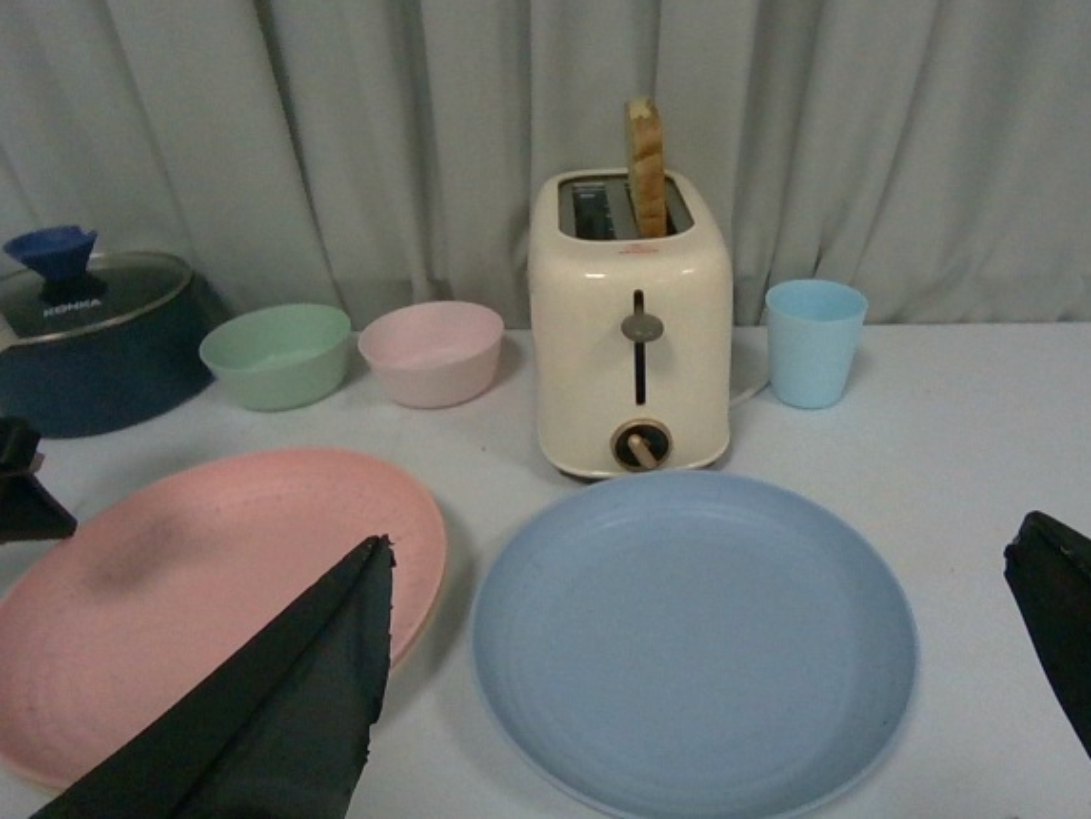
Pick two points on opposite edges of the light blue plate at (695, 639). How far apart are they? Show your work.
True span ≈ 22.3 cm
Opposite edges: (473, 645), (916, 645)
Span in pixels = 916 - 473 = 443 px
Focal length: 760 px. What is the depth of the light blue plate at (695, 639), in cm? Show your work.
Depth = focal length · true span / span in pixels = 760 · 22.3 / 443 = 38.3 cm
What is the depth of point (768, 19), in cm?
58.4
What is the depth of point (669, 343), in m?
0.470
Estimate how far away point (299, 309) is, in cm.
69.0
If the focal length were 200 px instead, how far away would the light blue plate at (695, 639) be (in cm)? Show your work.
Depth = focal length · true span / span in pixels = 200 · 22.3 / 443 = 10.1 cm
